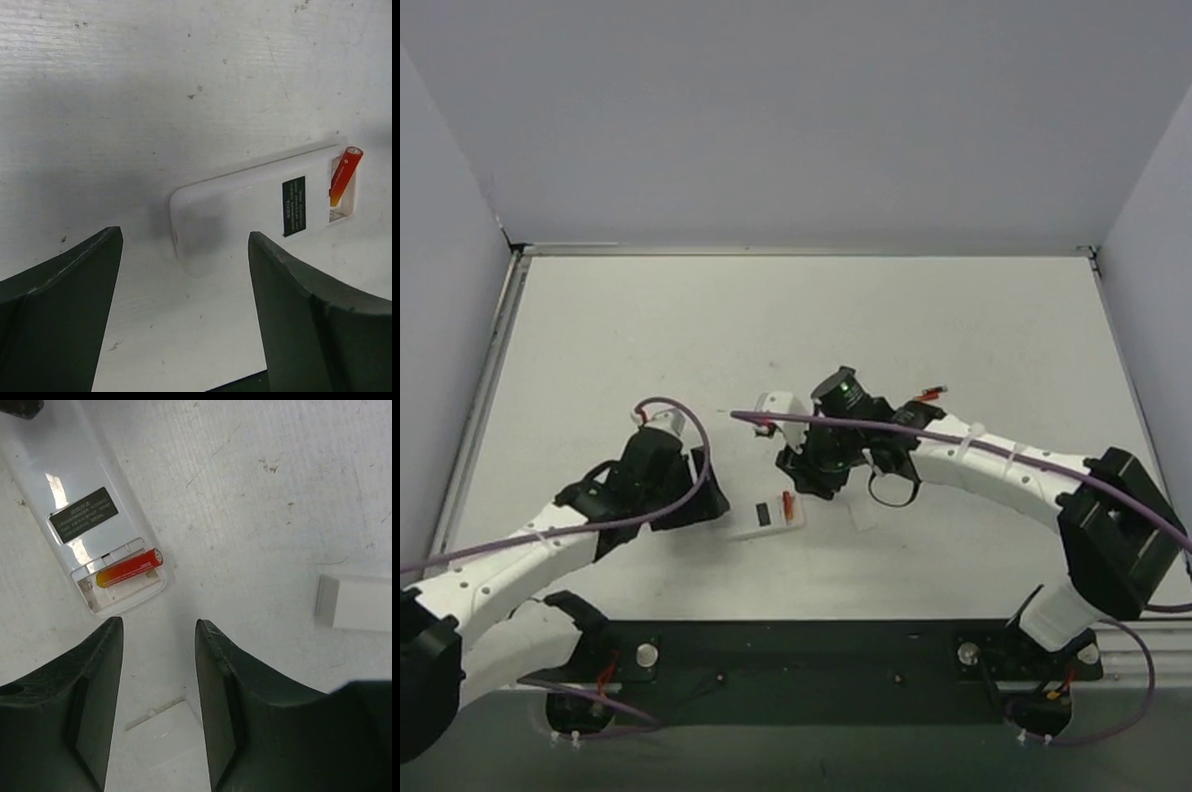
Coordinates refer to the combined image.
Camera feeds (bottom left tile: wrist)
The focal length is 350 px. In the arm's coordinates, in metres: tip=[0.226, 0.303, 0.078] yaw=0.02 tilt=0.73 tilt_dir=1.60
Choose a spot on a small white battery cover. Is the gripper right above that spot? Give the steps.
Small white battery cover: at (167, 724)
Going straight down, the gripper lands at: (160, 597)
Error right in the image ≈ 0.005 m
Error up in the image ≈ -0.086 m
Image right, in the arm's axes = (cos(yaw), sin(yaw)) = (cos(0.02), sin(0.02)) = (1.000, 0.020)
Image up, in the arm's axes = (-sin(yaw), cos(yaw)) = (-0.020, 1.000)
Move = error right × image right + error up × image up = 0.005 × (1.000, 0.020) + (-0.086) × (-0.020, 1.000) = (0.007, -0.086) m
New position = tip + move = (0.226, 0.303) + (0.007, -0.086) = (0.233, 0.217) m
Distance to move = √(0.007² + (-0.086)²) = 0.086 m
Lined up (within 0.02 m)? 0.086 ≥ 0.02, so no
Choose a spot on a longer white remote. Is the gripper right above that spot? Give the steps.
Longer white remote: at (386, 605)
Going straight down, the gripper lands at: (160, 597)
Error right in the image ≈ 0.129 m
Error up in the image ≈ 0.001 m
Image right, in the arm's axes = (cos(yaw), sin(yaw)) = (cos(0.02), sin(0.02)) = (1.000, 0.020)
Image up, in the arm's axes = (-sin(yaw), cos(yaw)) = (-0.020, 1.000)
Move = error right × image right + error up × image up = 0.129 × (1.000, 0.020) + 0.001 × (-0.020, 1.000) = (0.129, 0.004) m
New position = tip + move = (0.226, 0.303) + (0.129, 0.004) = (0.355, 0.307) m
Distance to move = √(0.129² + 0.004²) = 0.129 m
Lined up (within 0.02 m)? 0.129 ≥ 0.02, so no
